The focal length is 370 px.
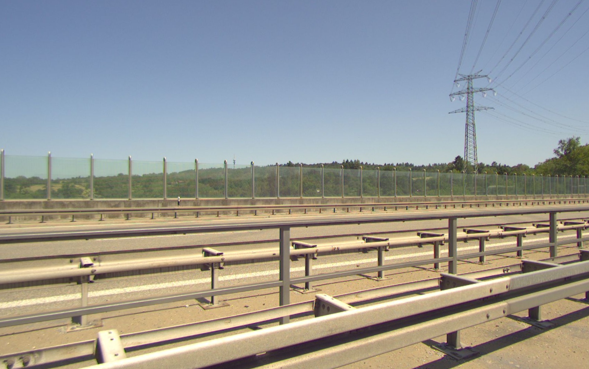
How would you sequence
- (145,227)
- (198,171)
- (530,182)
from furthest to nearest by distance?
(530,182)
(198,171)
(145,227)

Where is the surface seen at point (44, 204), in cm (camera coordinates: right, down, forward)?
(-1327, 101, 1925)

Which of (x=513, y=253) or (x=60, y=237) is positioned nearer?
(x=513, y=253)

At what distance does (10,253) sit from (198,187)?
591 inches

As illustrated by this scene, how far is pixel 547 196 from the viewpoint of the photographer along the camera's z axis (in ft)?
148

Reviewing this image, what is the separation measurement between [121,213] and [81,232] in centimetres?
826

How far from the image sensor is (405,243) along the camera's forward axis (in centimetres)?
649

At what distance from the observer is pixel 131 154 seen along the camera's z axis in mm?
21777

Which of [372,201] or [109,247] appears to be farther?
[372,201]

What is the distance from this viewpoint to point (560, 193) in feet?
162

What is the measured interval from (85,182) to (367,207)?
20435 mm

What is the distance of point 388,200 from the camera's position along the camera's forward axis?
3081cm

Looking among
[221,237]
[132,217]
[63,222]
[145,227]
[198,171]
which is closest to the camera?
[221,237]

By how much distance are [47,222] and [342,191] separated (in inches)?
792

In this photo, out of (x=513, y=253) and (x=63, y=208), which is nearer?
(x=513, y=253)

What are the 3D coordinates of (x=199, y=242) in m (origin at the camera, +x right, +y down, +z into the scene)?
(-2.77, 1.61, 10.65)

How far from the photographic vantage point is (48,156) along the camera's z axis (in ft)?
63.7

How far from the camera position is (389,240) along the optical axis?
5651mm

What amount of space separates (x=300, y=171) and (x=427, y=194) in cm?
1450

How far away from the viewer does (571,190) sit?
51.2 m

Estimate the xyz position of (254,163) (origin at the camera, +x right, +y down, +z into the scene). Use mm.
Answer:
(-2839, -1445, 25734)

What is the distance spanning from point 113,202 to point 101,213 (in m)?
0.82

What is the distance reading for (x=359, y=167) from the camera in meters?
31.2
